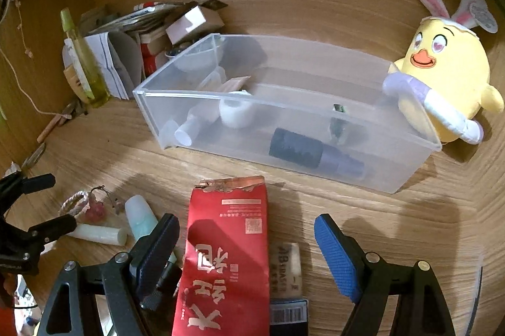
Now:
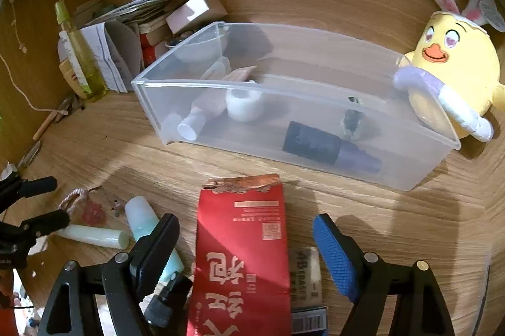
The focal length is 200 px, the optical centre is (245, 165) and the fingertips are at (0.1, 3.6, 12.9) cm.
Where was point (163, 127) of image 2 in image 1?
[161, 133]
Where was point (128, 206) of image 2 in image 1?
[128, 204]
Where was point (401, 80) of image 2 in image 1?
[389, 86]
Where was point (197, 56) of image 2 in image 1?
[195, 66]
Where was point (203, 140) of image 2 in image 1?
[197, 146]
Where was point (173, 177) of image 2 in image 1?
[170, 179]
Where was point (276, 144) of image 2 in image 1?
[264, 149]
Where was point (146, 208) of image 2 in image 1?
[144, 207]
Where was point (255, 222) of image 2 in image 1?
[239, 217]
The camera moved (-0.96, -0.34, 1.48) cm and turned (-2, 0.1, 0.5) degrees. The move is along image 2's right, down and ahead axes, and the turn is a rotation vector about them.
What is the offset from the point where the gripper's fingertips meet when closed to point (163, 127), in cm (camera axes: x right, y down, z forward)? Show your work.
Same point in image 1: (161, 133)
Lens distortion: small
Without the rotation = (161, 133) rotated by (2, -0.1, -0.5) degrees = (160, 127)
Disparity in x = 160 - 163 = -3 px, too small to triangulate
Depth by eye ≈ 17.9 cm
Right of the camera ≈ -7.9 cm
Down from the camera ≈ -3.6 cm
Offset = (right, down, depth) - fingertips = (-7.9, -3.6, 17.9) - (0.1, 3.6, 12.9) = (-8.0, -7.2, 5.0) cm
Would closing now pinch that exact spot? no
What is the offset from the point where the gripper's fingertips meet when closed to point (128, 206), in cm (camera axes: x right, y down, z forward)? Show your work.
Same point in image 1: (128, 204)
Lens distortion: too large to triangulate
Depth by eye ≈ 14.1 cm
Right of the camera ≈ -9.6 cm
Down from the camera ≈ 3.3 cm
Offset = (right, down, depth) - fingertips = (-9.6, 3.3, 14.1) - (0.1, 3.6, 12.9) = (-9.7, -0.3, 1.2) cm
Would closing now pinch that exact spot? no
